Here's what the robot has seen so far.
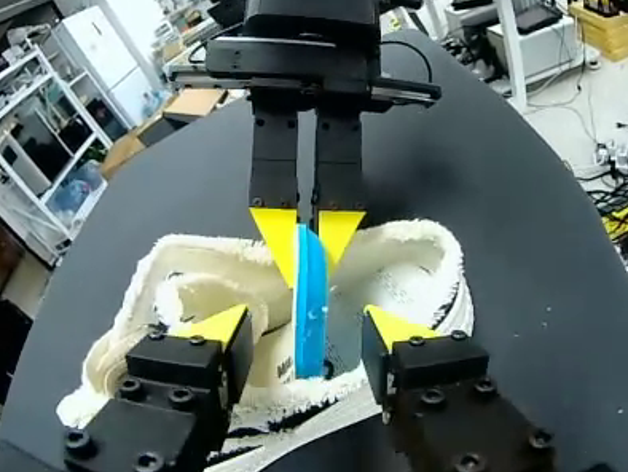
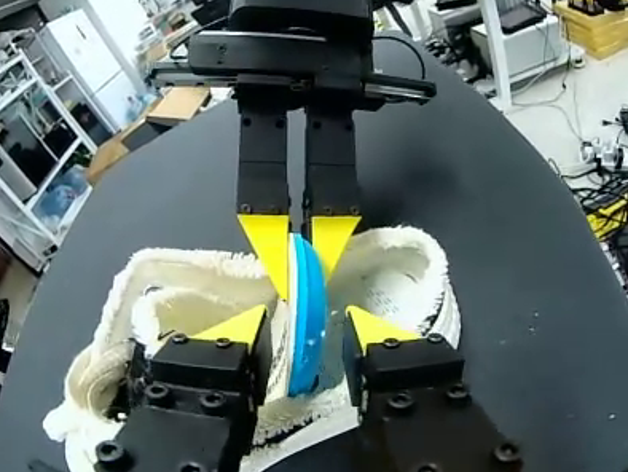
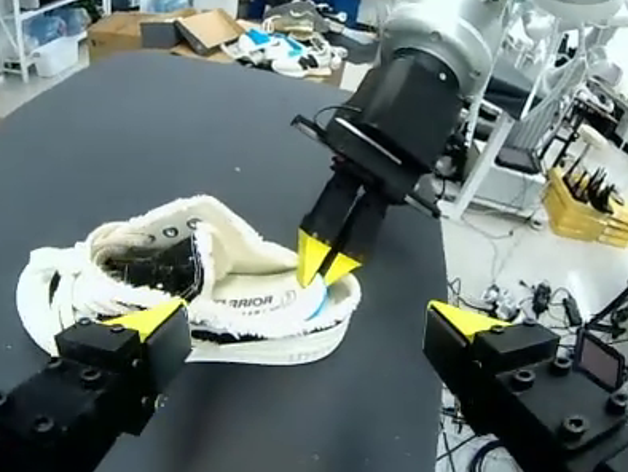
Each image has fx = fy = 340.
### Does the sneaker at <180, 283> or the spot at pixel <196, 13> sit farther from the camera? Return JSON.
{"answer": "spot at pixel <196, 13>"}

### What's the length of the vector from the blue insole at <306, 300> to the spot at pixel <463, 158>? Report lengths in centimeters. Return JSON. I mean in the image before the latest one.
{"answer_cm": 17.6}

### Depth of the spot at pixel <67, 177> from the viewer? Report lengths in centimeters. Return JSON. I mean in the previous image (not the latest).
{"answer_cm": 262.8}

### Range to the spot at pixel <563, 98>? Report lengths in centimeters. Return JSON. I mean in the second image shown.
{"answer_cm": 114.2}

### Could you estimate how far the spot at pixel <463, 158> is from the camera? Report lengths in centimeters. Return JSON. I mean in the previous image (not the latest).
{"answer_cm": 22.4}

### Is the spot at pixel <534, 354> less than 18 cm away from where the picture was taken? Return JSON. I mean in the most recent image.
{"answer": true}

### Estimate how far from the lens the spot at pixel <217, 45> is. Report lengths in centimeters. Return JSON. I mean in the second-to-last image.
{"answer_cm": 12.7}

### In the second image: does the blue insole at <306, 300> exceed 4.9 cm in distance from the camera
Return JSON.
{"answer": true}

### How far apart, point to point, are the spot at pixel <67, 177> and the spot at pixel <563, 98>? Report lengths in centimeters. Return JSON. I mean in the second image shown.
{"answer_cm": 387.7}

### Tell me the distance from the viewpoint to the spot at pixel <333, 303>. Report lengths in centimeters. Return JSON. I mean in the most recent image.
{"answer_cm": 23.6}

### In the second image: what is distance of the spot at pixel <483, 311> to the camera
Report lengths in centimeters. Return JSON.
{"answer_cm": 15.6}

